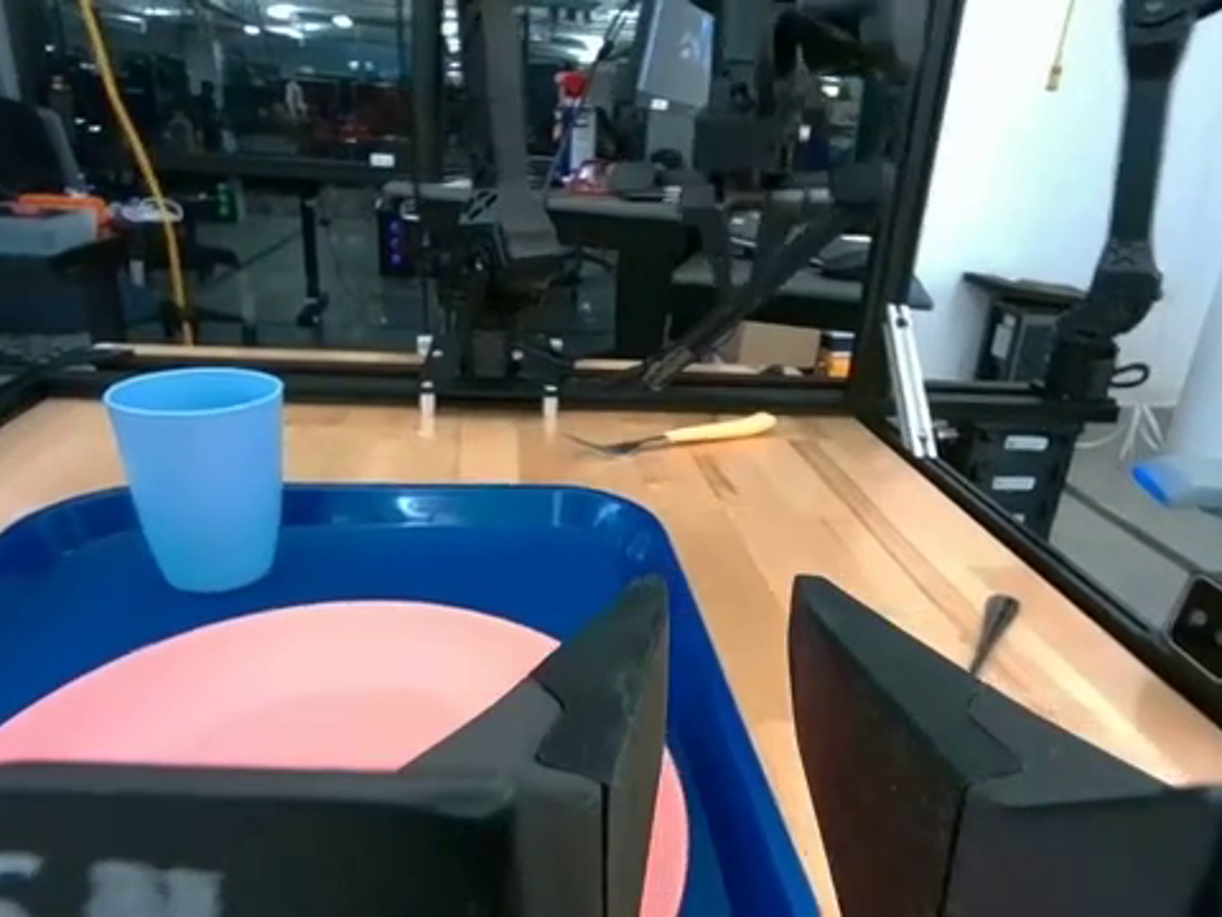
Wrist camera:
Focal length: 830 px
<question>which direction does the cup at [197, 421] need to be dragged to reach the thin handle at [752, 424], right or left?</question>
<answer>right</answer>
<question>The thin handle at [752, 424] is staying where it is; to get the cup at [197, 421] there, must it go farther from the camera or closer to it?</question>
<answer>farther</answer>
